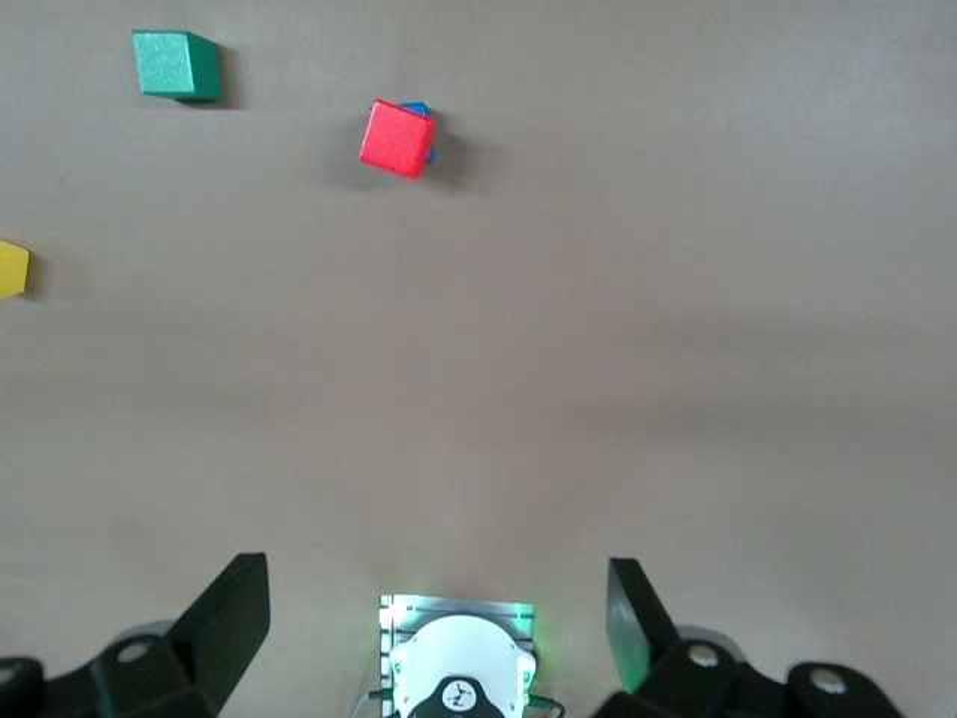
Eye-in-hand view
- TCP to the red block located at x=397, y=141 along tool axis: 13.0 inches
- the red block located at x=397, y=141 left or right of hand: Left
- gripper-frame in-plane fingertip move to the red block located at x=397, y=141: Left by 2.2 inches and up by 7.9 inches
